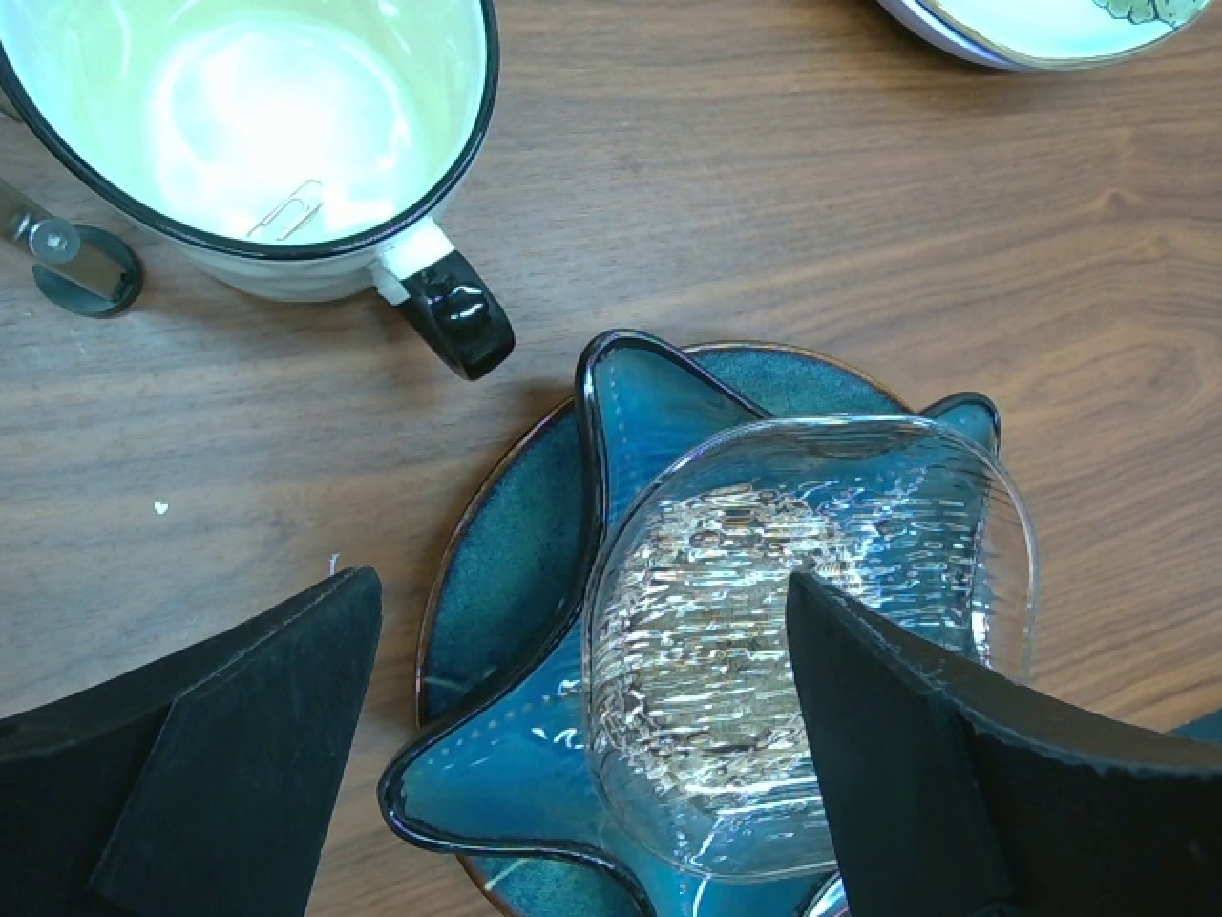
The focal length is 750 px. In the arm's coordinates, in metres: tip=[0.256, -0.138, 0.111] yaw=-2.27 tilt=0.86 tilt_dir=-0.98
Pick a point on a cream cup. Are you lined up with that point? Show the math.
Cream cup: at (249, 132)
Spot straight below the gripper: (512, 540)
Gap right in the image ~ -0.072 m
Gap up in the image ~ 0.115 m
Image right, in the arm's axes = (cos(yaw), sin(yaw)) = (cos(-2.27), sin(-2.27)) = (-0.644, -0.765)
Image up, in the arm's axes = (-sin(yaw), cos(yaw)) = (0.765, -0.644)
Move = gap right * image right + gap up * image up = -0.072 * (-0.644, -0.765) + 0.115 * (0.765, -0.644) = (0.134, -0.019) m
Target = tip + move = (0.256, -0.138) + (0.134, -0.019) = (0.390, -0.157) m
Distance to move = sqrt(0.134**2 + (-0.019)**2) = 0.135 m
Lined up (within 0.02 m)? 0.135 >= 0.02, so no
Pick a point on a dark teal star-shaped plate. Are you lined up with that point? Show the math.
Dark teal star-shaped plate: at (516, 574)
Spot straight below the gripper: (512, 540)
Gap right in the image ~ 0.002 m
Gap up in the image ~ -0.010 m
Image right, in the arm's axes = (cos(yaw), sin(yaw)) = (cos(-2.27), sin(-2.27)) = (-0.644, -0.765)
Image up, in the arm's axes = (-sin(yaw), cos(yaw)) = (0.765, -0.644)
Move = gap right * image right + gap up * image up = 0.002 * (-0.644, -0.765) + (-0.010) * (0.765, -0.644) = (-0.009, 0.005) m
Target = tip + move = (0.256, -0.138) + (-0.009, 0.005) = (0.247, -0.133) m
Distance to move = sqrt((-0.009)**2 + 0.005**2) = 0.010 m
Lined up (within 0.02 m)? 0.010 < 0.02, so yes
